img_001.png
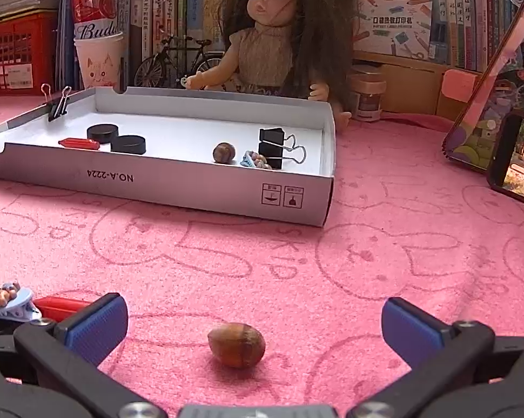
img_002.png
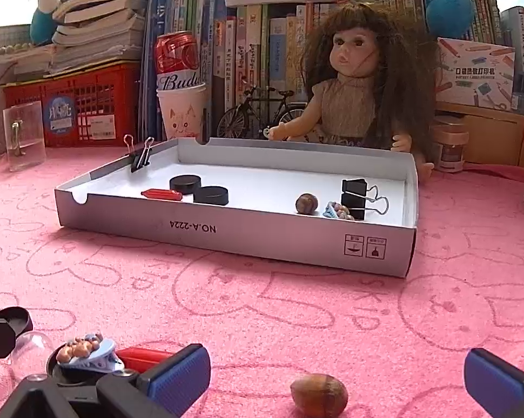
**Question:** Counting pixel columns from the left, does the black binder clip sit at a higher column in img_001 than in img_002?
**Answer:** No.

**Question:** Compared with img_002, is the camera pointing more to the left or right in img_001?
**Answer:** Right.

